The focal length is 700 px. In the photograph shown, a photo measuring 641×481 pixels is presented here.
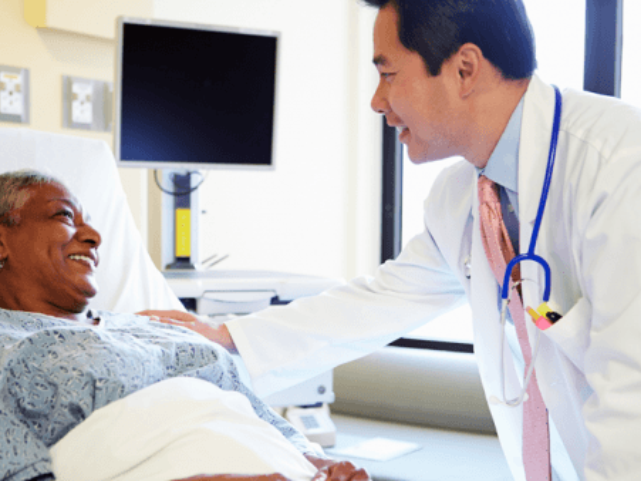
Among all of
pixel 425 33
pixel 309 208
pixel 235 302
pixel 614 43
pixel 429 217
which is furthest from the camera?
pixel 309 208

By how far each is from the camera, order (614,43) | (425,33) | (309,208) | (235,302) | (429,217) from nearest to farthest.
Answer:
(425,33)
(429,217)
(235,302)
(614,43)
(309,208)

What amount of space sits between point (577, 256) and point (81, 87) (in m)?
1.84

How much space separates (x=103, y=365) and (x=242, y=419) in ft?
0.80

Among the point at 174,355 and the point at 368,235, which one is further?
the point at 368,235

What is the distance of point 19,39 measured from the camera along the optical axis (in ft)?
7.26

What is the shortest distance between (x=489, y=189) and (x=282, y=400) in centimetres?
105

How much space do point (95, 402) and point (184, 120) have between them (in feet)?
4.24

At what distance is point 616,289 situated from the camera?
1.01 metres

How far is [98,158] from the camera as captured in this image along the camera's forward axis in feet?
5.99

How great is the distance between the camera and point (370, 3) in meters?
1.36

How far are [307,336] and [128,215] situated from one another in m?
0.65

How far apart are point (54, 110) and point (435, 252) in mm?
1447

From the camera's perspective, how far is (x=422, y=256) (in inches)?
62.7

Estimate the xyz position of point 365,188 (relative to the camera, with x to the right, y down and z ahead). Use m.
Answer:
(0.23, -0.26, 3.54)

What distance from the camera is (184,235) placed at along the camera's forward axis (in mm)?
2320

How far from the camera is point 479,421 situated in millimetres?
2421

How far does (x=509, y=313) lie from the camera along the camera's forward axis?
133cm

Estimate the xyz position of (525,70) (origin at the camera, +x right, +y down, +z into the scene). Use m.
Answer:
(0.37, -0.30, 1.26)

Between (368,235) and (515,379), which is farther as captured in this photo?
(368,235)

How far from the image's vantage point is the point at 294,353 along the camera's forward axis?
1550mm

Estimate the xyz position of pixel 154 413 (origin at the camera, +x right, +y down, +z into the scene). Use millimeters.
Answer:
(-249, 259, 1046)

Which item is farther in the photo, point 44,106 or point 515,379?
point 44,106
